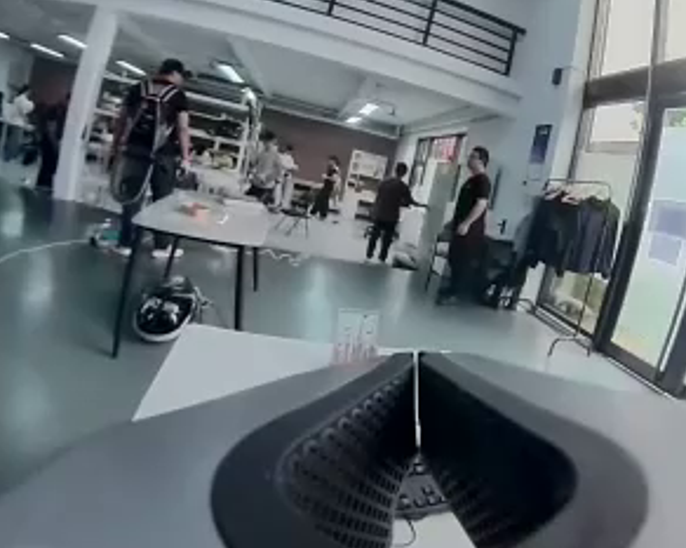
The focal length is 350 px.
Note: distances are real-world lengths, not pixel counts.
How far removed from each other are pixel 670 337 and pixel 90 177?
21.346 ft

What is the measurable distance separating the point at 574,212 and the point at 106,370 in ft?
11.32

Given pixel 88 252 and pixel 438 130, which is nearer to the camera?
pixel 88 252

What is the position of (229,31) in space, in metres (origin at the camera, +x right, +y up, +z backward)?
(-1.418, 2.649, -3.408)

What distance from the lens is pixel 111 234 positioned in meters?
3.42

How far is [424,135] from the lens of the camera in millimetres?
6155

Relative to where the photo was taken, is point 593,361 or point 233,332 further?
point 593,361

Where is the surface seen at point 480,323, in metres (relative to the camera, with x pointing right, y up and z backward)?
(1.286, -0.511, -3.289)

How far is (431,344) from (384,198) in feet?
9.83

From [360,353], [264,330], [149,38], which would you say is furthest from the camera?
[149,38]

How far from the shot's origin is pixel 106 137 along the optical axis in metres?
3.87

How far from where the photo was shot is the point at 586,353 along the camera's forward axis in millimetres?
2785

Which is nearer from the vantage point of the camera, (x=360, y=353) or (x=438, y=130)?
(x=360, y=353)

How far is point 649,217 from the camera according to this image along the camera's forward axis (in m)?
2.34

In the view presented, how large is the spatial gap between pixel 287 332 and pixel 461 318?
5.594 feet

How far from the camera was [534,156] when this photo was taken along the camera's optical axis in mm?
3511

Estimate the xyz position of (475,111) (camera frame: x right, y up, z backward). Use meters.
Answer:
(2.074, 2.517, -4.900)

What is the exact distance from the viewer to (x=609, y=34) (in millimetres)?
2681

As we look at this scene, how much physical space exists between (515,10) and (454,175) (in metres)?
2.66

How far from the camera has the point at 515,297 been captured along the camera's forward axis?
11.845 feet

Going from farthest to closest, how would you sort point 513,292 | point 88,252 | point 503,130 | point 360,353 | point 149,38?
1. point 149,38
2. point 503,130
3. point 513,292
4. point 88,252
5. point 360,353

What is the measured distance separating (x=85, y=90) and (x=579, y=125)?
5.80 meters

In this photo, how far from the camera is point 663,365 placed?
2.14 m
